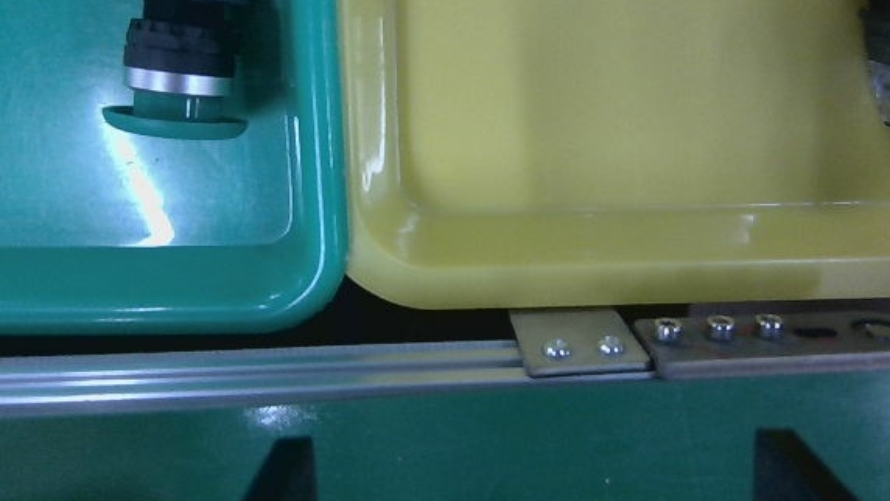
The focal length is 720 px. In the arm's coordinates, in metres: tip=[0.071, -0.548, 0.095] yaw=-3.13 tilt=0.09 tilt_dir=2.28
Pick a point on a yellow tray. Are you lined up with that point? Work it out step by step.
Yellow tray: at (609, 103)
Where the gripper would land: (514, 384)
Gap right in the image ≈ 0.038 m
Gap up in the image ≈ 0.070 m
Image right, in the arm's axes = (cos(yaw), sin(yaw)) = (cos(-3.13), sin(-3.13)) = (-1.000, -0.012)
Image up, in the arm's axes = (-sin(yaw), cos(yaw)) = (0.012, -1.000)
Move = gap right × image right + gap up × image up = 0.038 × (-1.000, -0.012) + 0.070 × (0.012, -1.000) = (-0.037, -0.070) m
Target = tip + move = (0.071, -0.548) + (-0.037, -0.070) = (0.034, -0.618) m
Length of the move = √((-0.037)² + (-0.070)²) = 0.079 m
Lined up (within 0.02 m)? 0.079 ≥ 0.02, so no
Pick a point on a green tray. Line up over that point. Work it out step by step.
Green tray: at (111, 231)
Where the gripper would land: (514, 384)
Gap right in the image ≈ -0.126 m
Gap up in the image ≈ 0.032 m
Image right, in the arm's axes = (cos(yaw), sin(yaw)) = (cos(-3.13), sin(-3.13)) = (-1.000, -0.012)
Image up, in the arm's axes = (-sin(yaw), cos(yaw)) = (0.012, -1.000)
Move = gap right × image right + gap up × image up = -0.126 × (-1.000, -0.012) + 0.032 × (0.012, -1.000) = (0.126, -0.030) m
Target = tip + move = (0.071, -0.548) + (0.126, -0.030) = (0.197, -0.578) m
Length of the move = √(0.126² + (-0.030)²) = 0.130 m
Already lined up (within 0.02 m)? 0.130 ≥ 0.02, so no
